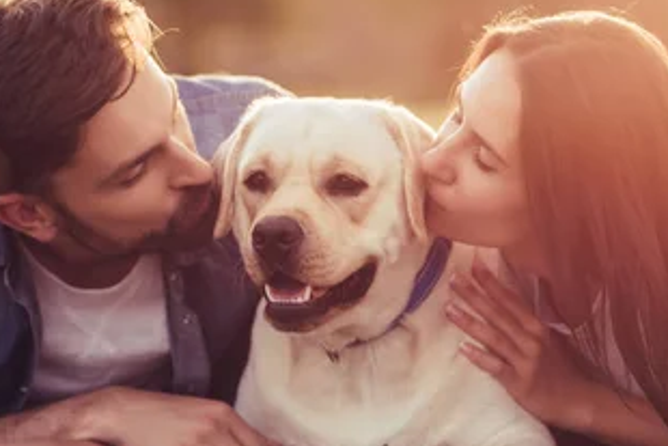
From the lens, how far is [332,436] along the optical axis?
3366 millimetres

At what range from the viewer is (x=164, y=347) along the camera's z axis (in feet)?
12.2

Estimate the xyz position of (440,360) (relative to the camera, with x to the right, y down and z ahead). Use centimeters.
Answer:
(27, 34, 336)

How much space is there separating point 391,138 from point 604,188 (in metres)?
0.52

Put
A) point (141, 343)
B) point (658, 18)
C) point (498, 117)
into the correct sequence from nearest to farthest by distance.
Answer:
point (498, 117) → point (141, 343) → point (658, 18)

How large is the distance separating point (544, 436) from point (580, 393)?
14cm

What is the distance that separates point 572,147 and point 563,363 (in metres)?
0.63

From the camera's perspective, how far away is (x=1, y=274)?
3.50 meters

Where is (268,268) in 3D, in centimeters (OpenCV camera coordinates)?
(-15, 10, 311)

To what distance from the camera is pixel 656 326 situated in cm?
314

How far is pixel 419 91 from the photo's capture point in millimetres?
25776

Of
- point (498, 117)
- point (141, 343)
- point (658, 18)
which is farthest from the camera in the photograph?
point (658, 18)

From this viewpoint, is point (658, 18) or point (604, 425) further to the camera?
point (658, 18)

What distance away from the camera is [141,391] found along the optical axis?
3.56m

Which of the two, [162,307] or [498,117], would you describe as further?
[162,307]

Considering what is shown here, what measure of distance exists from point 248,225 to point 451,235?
0.49 meters

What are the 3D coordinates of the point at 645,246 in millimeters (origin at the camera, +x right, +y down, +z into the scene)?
(716, 55, 3085)

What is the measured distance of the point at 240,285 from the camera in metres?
3.74

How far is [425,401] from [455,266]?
0.38m

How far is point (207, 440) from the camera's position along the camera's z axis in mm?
3332

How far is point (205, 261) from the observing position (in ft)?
12.0

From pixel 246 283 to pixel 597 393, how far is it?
101cm
